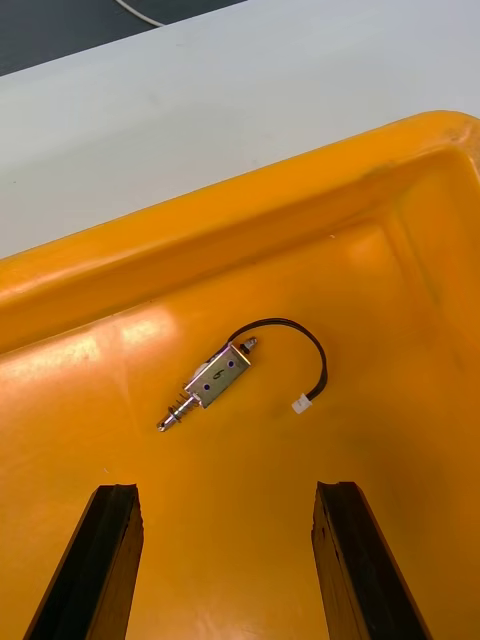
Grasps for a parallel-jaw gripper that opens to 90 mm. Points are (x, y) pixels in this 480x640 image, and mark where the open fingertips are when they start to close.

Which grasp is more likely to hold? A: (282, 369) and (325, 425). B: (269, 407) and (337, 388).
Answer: A

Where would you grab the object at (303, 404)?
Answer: [[287, 373], [322, 420]]

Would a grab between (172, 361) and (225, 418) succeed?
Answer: Yes

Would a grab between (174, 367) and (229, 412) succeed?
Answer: Yes

